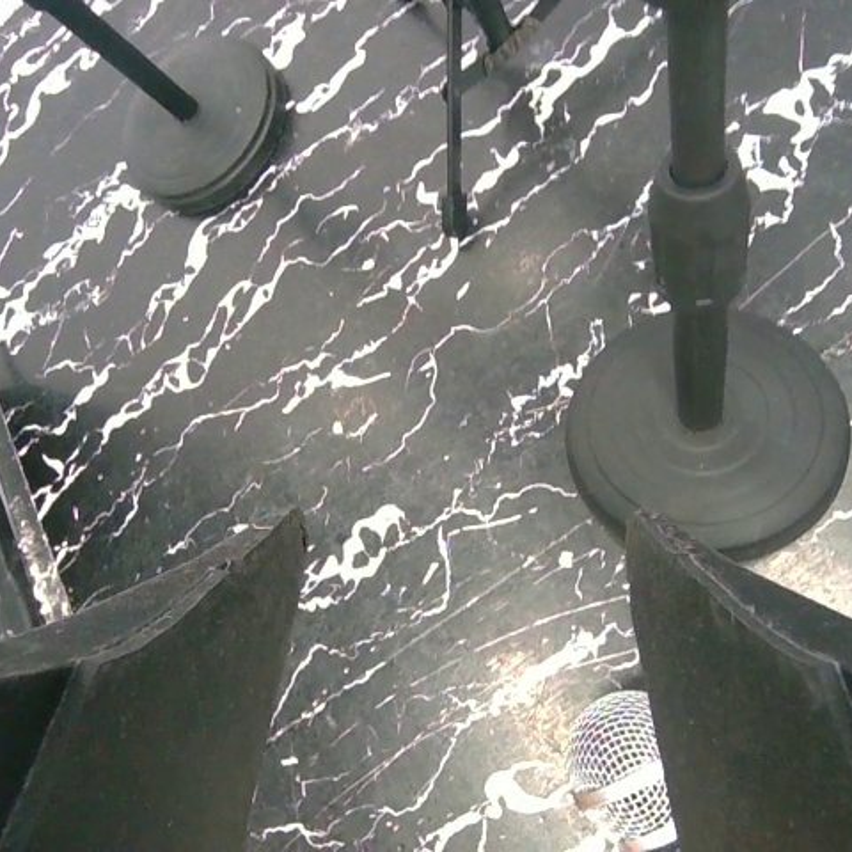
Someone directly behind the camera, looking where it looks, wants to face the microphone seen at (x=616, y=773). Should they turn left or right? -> right
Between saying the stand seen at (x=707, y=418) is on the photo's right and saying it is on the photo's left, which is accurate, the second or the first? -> the first
